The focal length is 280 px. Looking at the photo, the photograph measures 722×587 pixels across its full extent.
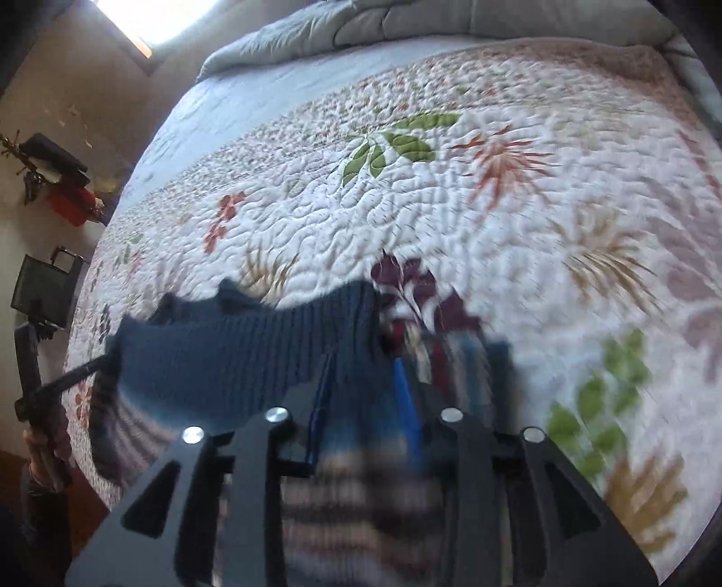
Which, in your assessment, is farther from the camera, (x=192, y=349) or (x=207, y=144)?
(x=207, y=144)

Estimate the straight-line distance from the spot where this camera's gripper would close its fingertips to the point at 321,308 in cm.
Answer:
6.2

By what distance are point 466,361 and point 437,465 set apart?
0.264ft

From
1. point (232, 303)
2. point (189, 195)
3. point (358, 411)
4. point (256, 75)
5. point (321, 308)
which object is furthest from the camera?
point (256, 75)

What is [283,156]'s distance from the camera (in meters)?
0.330

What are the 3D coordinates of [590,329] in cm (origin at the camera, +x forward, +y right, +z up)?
(12.7, 13.9, -1.8)

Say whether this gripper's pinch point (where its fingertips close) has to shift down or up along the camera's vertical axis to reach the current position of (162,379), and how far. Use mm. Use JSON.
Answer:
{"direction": "down", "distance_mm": 36}

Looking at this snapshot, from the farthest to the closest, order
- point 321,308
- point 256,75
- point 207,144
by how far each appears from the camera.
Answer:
point 256,75 → point 207,144 → point 321,308

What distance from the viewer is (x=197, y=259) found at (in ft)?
1.043

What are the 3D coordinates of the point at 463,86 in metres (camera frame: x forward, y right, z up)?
(0.238, 0.116, 0.248)

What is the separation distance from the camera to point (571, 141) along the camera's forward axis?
168mm

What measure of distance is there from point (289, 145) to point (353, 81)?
162 mm

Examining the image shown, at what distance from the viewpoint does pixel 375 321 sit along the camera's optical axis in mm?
160

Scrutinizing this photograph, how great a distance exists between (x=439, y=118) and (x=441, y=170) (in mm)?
79

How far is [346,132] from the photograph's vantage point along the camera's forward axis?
0.953 feet

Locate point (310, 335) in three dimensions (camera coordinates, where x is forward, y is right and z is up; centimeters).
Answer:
(16.7, -3.2, -2.2)

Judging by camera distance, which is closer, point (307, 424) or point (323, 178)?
point (307, 424)

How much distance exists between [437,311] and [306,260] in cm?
12.1

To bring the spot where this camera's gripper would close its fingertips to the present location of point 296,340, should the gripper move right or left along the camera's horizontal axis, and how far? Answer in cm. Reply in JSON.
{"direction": "left", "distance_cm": 4.3}

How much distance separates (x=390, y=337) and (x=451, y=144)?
0.598 ft

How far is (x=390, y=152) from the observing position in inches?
9.55

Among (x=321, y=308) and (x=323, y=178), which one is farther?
(x=323, y=178)

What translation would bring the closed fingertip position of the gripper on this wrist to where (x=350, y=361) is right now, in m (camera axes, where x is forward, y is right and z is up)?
(0.015, -0.008, 0.004)

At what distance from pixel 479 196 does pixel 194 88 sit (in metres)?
1.516

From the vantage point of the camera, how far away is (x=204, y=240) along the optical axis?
0.329 meters

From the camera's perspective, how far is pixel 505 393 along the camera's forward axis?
0.134 metres

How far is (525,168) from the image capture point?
0.182 meters
